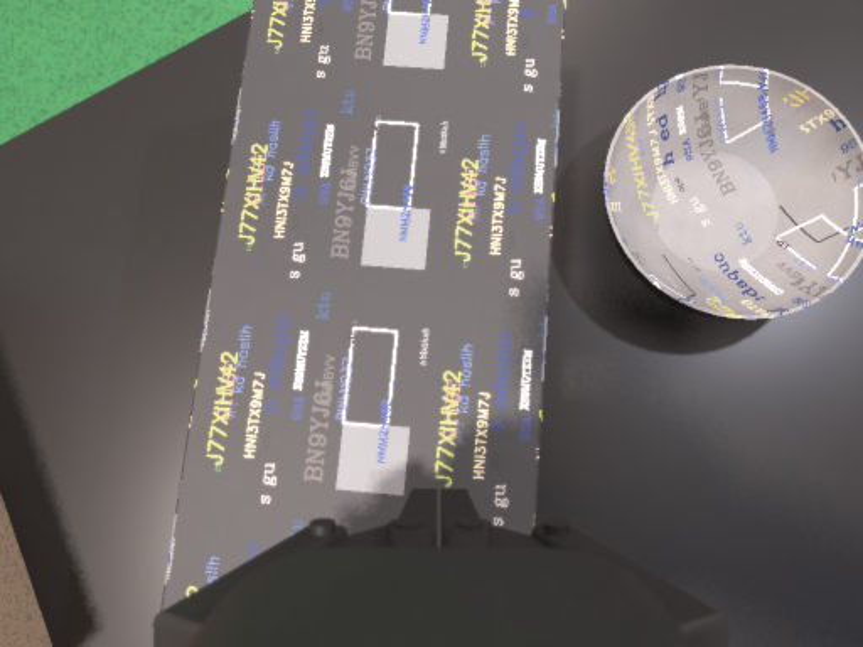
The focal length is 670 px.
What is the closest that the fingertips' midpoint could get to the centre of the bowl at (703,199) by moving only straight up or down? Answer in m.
0.161
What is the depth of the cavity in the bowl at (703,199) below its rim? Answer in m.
0.024
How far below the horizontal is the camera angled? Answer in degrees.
79
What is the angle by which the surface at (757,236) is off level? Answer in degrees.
0
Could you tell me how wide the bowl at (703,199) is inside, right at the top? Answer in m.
0.098
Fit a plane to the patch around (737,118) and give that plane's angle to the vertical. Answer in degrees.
49
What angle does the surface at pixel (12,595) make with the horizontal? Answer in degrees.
90
